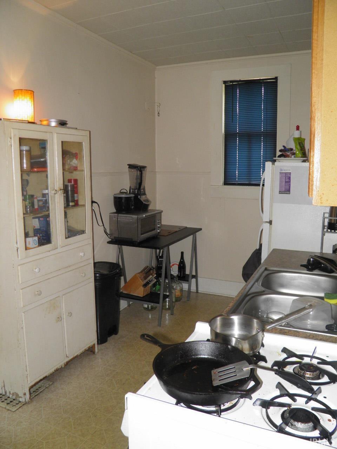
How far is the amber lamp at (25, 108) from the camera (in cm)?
227.5
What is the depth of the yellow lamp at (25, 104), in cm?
227.5
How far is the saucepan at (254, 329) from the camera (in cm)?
118.1
